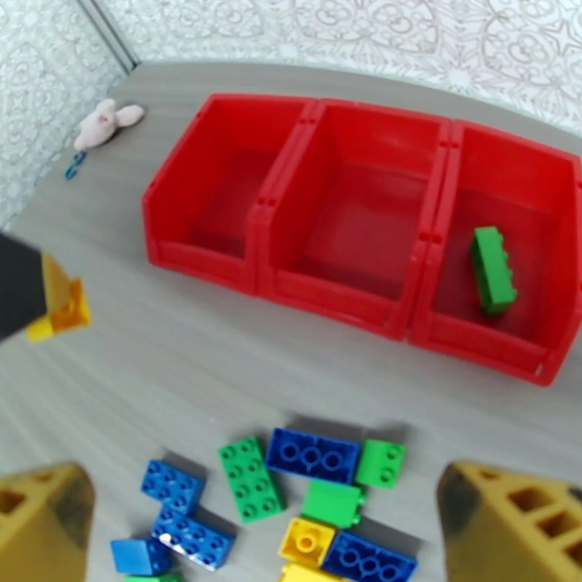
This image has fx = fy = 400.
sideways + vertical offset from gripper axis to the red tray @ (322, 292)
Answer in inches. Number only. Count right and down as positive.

1.4, 1.9

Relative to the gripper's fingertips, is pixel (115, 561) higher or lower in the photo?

Lower.

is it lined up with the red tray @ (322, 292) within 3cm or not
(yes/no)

No.

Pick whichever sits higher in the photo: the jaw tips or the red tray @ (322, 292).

The red tray @ (322, 292).

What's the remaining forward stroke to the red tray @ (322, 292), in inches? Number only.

8.0

